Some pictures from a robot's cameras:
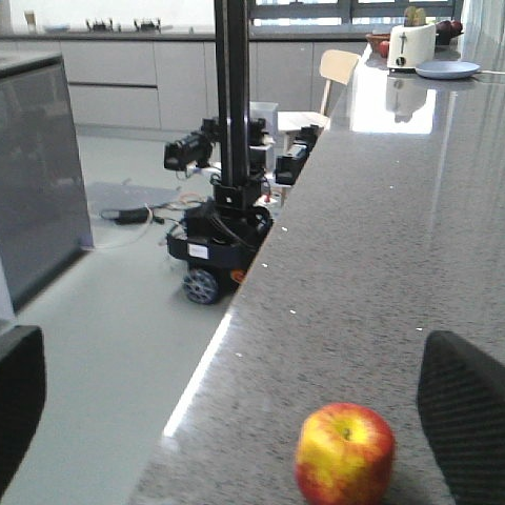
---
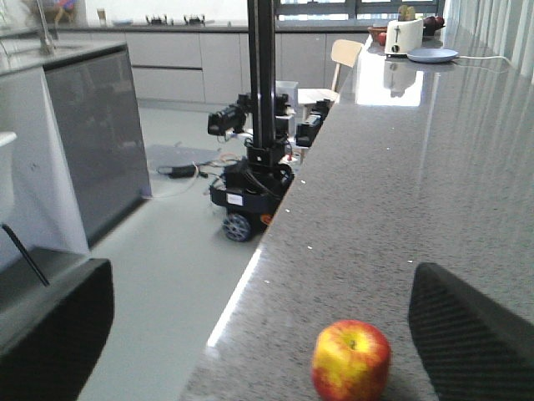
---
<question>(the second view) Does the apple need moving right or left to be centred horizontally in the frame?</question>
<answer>left</answer>
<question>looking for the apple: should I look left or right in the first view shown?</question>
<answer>right</answer>
